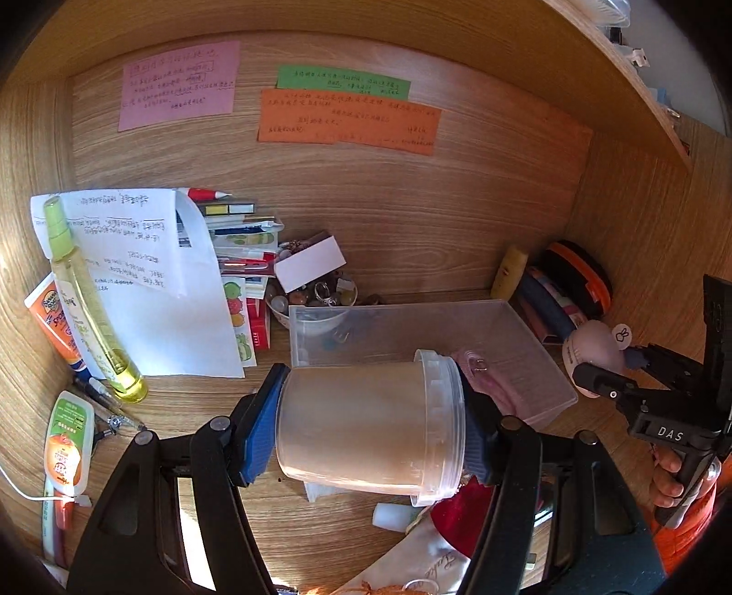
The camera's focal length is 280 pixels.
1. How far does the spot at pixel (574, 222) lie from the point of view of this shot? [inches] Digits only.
15.9
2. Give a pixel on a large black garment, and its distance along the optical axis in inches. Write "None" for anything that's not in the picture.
None
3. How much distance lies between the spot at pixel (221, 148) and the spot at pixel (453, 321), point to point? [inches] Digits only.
12.9
